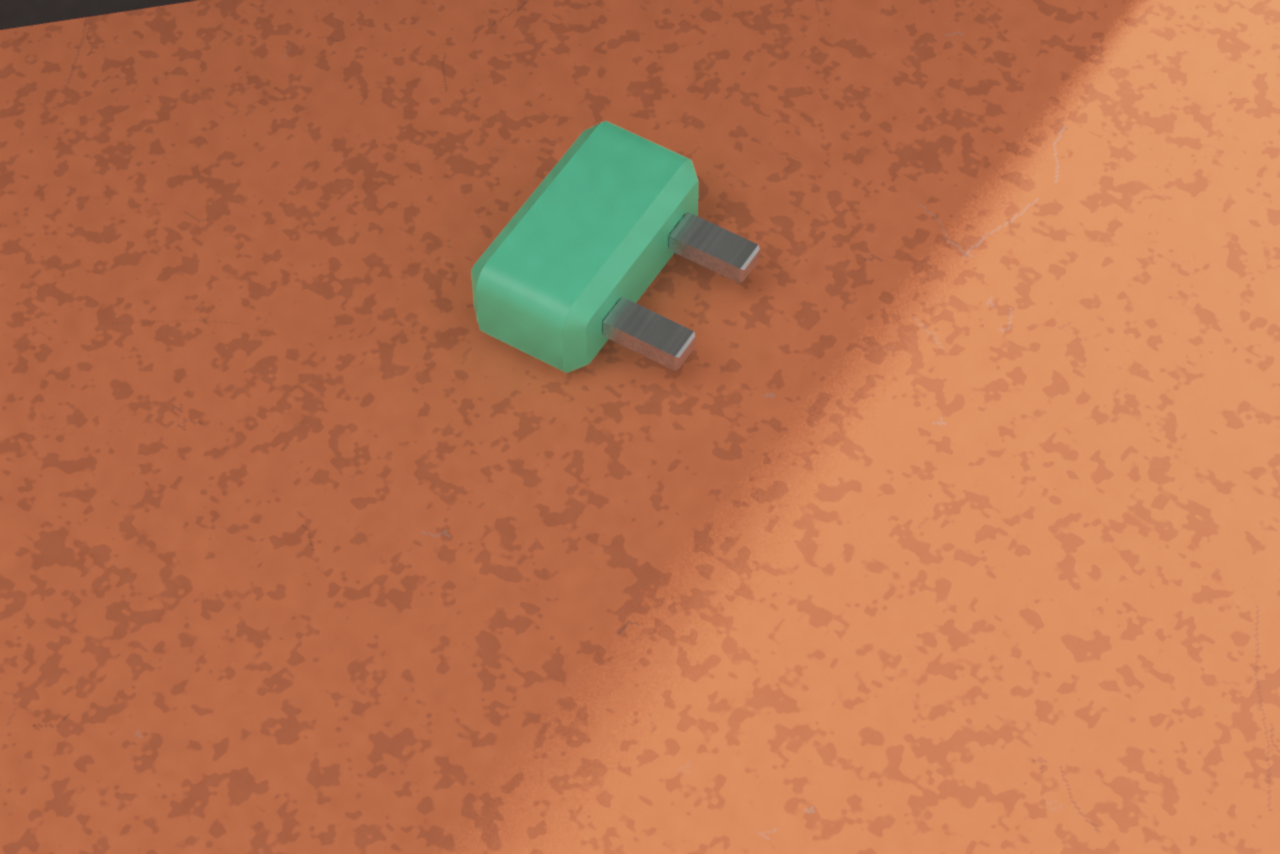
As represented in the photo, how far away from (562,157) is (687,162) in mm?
22

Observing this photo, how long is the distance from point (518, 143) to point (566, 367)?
5.5cm

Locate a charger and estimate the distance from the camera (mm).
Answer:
(601, 253), 447 mm

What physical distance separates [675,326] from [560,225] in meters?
0.026

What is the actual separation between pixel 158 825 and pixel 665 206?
0.446 ft

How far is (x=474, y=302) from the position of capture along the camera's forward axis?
45.5 centimetres

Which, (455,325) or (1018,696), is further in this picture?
(455,325)

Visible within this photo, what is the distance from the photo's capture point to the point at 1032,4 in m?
0.506

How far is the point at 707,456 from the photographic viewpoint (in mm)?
445

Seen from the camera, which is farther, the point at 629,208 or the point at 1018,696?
the point at 629,208

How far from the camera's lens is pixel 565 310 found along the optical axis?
1.447 ft

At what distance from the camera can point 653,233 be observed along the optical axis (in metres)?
0.453

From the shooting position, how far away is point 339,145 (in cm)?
48.5

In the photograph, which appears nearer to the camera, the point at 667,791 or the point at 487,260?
the point at 667,791

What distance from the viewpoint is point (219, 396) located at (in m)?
0.452

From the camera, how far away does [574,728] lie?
41.5 centimetres

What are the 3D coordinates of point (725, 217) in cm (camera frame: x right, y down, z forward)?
(1.5, -3.8, 47.5)

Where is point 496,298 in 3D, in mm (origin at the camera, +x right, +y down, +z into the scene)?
(-24, -22, 446)
